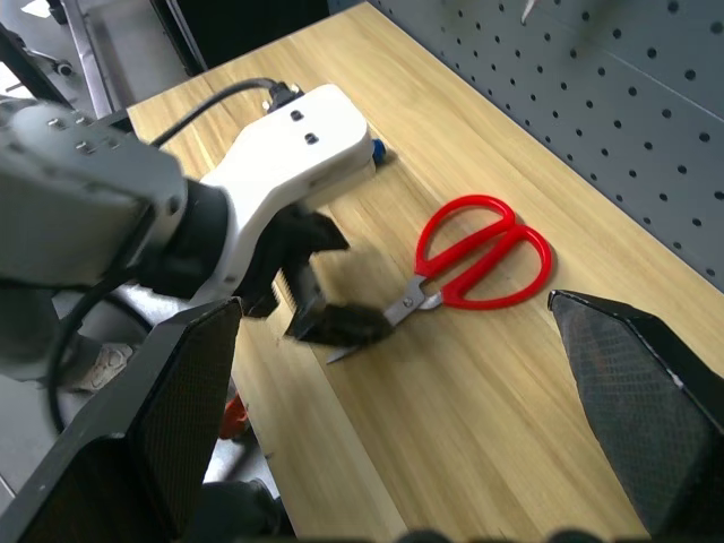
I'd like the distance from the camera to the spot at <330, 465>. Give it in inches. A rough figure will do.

10 in

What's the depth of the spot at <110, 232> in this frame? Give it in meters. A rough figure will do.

0.17 m

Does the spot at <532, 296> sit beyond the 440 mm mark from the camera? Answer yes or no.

No

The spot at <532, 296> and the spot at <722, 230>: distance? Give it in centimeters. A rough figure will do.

11 cm

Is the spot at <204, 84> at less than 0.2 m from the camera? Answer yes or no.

No

